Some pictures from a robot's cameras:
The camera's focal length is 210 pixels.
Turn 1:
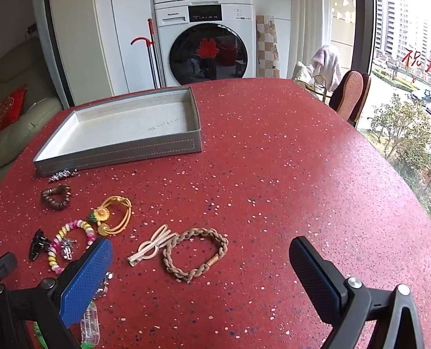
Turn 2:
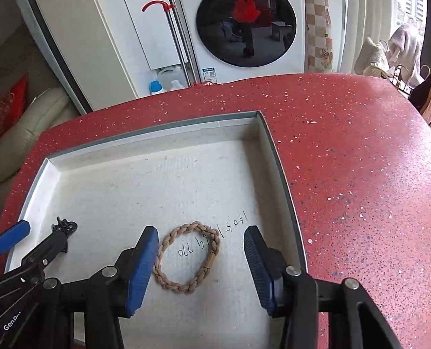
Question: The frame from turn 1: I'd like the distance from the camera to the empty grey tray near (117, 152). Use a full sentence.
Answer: From where the picture was taken, the empty grey tray near (117, 152) is about 27.7 centimeters away.

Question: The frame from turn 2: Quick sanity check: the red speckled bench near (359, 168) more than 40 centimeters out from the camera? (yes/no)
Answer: No

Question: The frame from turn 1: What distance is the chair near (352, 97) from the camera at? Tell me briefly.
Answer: The chair near (352, 97) is at a depth of 67.4 centimeters.

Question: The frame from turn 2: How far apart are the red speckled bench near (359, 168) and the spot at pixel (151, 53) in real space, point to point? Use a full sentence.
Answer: The red speckled bench near (359, 168) and the spot at pixel (151, 53) are 112.8 centimeters apart.

